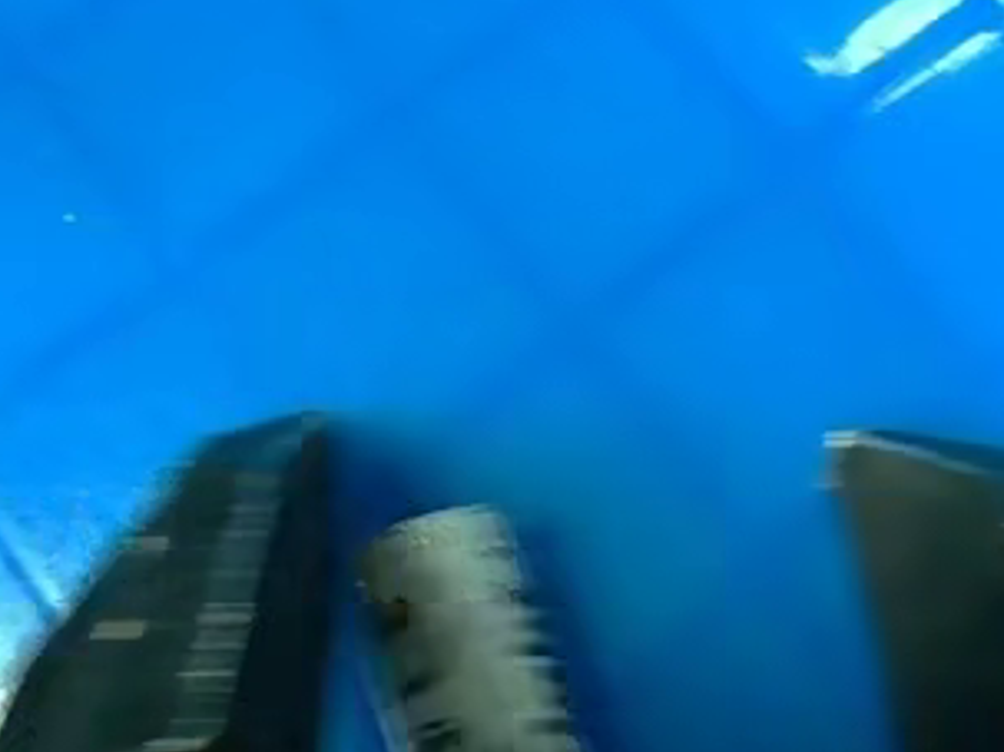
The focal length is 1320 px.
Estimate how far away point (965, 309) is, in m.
0.107
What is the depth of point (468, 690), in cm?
9.5
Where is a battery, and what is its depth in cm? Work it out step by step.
Position in the image: (488, 733)
Edge pixels: (401, 744), (560, 695)
Size in the image = sqrt((560 - 401)^2 + (744 - 695)^2) = 166 px
True size: about 1.2 cm
Distance from the camera = focal length * true size / size in the image = 1320 * 1.2 / 166 = 9.5 cm
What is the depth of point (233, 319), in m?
0.110
